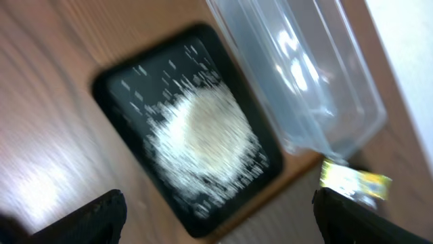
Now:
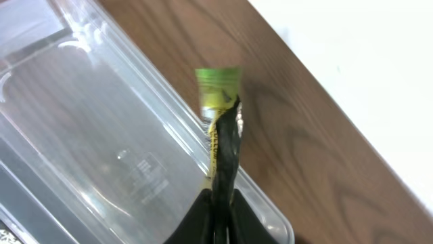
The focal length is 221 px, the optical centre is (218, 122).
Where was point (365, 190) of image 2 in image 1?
[396, 127]
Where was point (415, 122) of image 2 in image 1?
out of view
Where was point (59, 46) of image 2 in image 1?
out of view
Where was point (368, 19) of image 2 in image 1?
out of view
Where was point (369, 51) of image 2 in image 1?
out of view
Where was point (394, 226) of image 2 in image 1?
[406, 153]
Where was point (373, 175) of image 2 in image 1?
[402, 119]
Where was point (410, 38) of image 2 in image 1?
out of view
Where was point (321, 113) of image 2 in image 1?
[383, 70]
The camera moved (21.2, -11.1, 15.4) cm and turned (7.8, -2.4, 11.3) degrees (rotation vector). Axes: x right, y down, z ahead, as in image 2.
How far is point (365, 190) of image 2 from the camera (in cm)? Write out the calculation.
Match in image 1: (396, 127)
Lens distortion: small
Corrected for the turn = (396, 127) rotated by (-7.8, 2.4, -11.3) degrees = (412, 120)
Parallax in y = 120 − 190 = -70 px
Pixels from centre = 120 − 122 = -2 px
Depth = (focal length × move down − pixels from centre × move ahead) ÷ parallax = (221 × (-11.1) − (-2) × 15.4) ÷ (-70) = (-2453.1 − (-30.8)) ÷ (-70) = -2422.3 ÷ (-70) = 34.6 cm
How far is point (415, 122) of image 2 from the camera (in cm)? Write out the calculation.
Match in image 1: out of view, so can't triangulate
Depth by eye ≈ 28.8 cm
